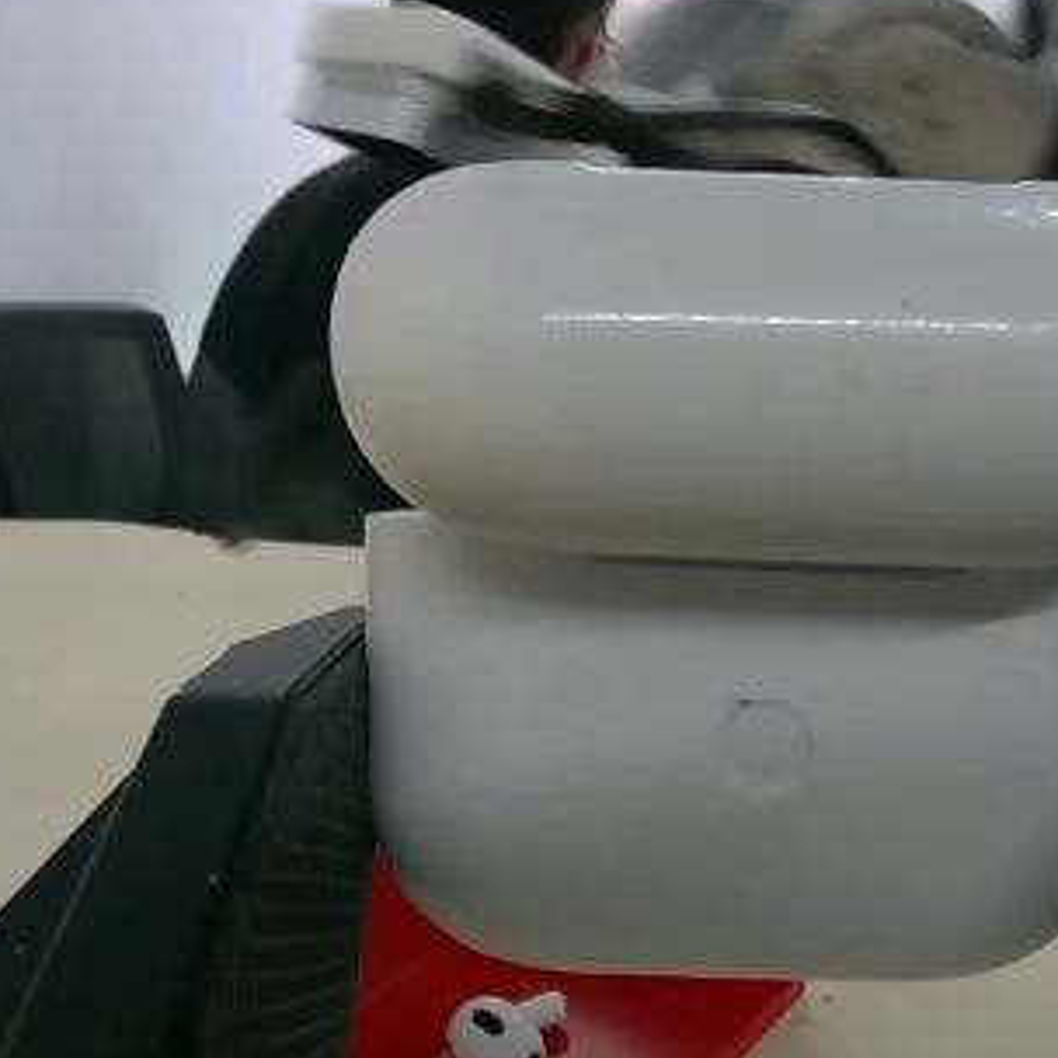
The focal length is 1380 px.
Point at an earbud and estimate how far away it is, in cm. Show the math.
Pixel: (499, 1052)
Endpoints: (451, 1046), (544, 1041)
Size in the image = sqrt((544 - 451)^2 + (1046 - 1041)^2) = 93 px
Actual size: about 2.0 cm
Distance from the camera = focal length * actual size / size in the image = 1380 * 2.0 / 93 = 29.7 cm
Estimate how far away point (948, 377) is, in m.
0.077
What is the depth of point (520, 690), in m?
0.086
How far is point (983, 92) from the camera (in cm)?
30.9
